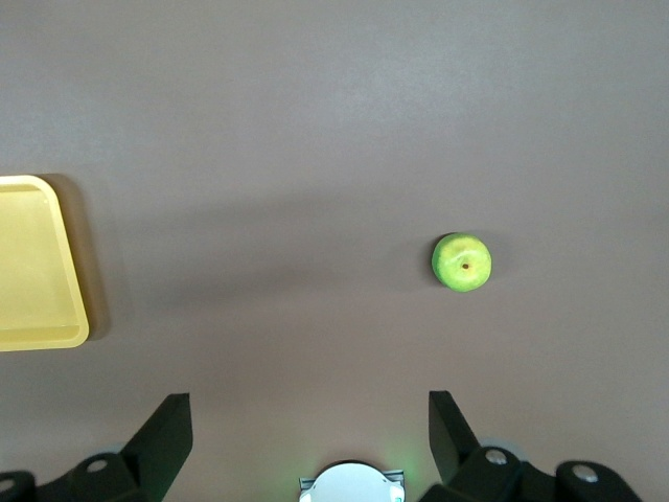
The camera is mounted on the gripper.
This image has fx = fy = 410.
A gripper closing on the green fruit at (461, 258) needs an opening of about 3.0 inches.
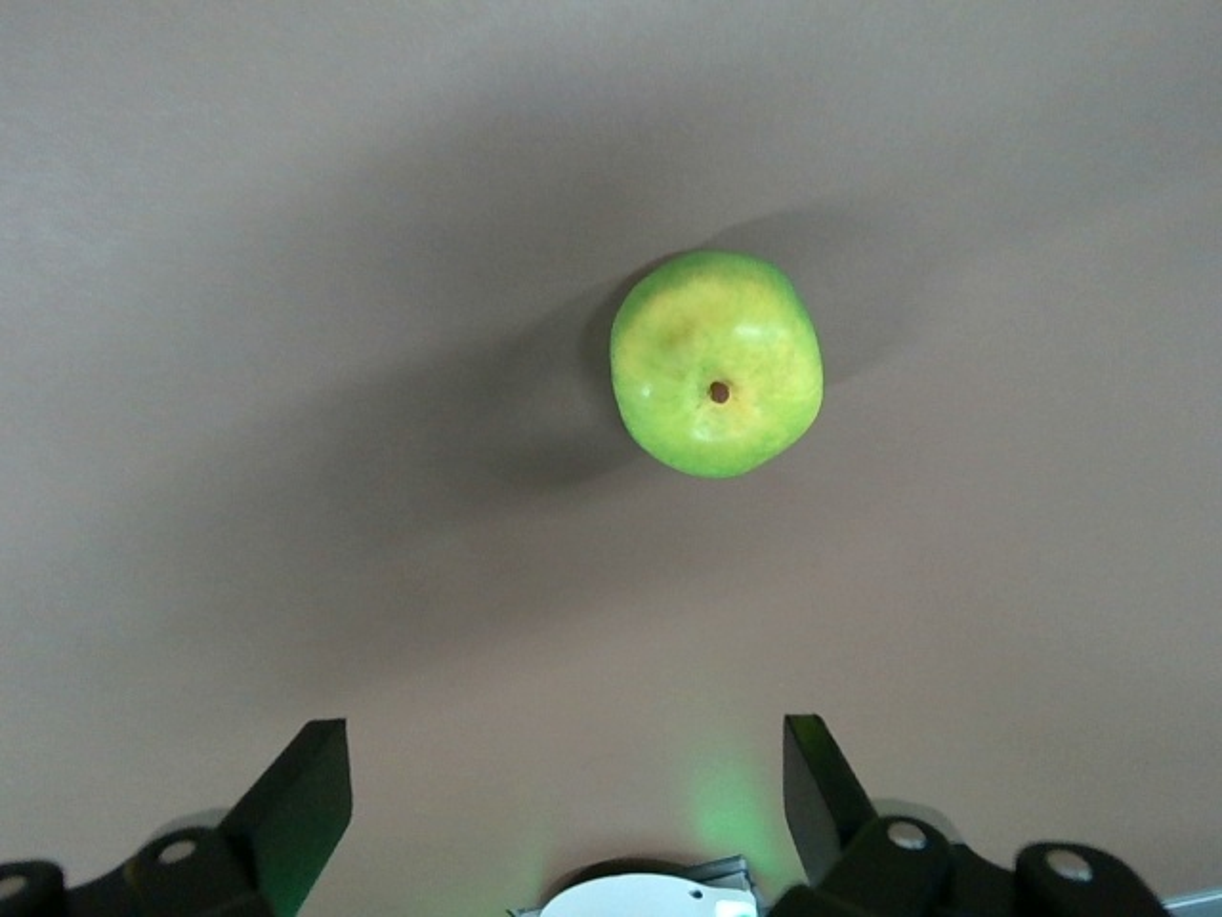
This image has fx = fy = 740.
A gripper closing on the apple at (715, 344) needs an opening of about 2.9 inches.
